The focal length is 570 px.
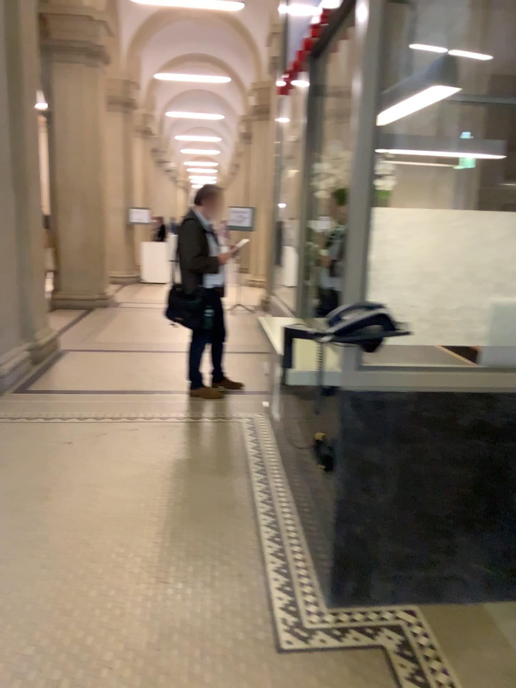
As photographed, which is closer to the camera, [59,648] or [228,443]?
[59,648]

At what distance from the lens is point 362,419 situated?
7.09 feet

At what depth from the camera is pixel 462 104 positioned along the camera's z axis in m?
4.11

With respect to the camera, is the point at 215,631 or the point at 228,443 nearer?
the point at 215,631

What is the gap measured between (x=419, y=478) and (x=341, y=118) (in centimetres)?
191

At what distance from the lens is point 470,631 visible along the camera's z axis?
2195 millimetres

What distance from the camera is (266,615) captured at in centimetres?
223

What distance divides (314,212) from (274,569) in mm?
2195

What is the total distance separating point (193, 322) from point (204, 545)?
2.42 metres

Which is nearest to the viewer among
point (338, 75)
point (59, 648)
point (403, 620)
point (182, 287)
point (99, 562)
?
point (59, 648)

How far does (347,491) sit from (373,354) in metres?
0.55

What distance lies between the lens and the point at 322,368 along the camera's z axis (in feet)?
6.80

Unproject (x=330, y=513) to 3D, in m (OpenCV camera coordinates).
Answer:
(0.29, 0.70, 2.33)

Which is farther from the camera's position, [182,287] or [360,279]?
[182,287]

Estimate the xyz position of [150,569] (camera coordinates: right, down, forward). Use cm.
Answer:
(-48, 101, 251)

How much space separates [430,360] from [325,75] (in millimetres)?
1722

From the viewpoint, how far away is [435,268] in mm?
2105

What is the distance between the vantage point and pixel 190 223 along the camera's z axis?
4.70 meters

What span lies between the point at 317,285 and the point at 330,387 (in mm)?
1656

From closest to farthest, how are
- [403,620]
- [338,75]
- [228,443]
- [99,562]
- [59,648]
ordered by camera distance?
[59,648]
[403,620]
[99,562]
[338,75]
[228,443]

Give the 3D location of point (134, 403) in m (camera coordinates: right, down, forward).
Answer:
(-1.05, 0.52, 4.80)

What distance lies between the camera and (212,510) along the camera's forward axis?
304 cm

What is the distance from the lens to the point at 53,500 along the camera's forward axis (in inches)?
122
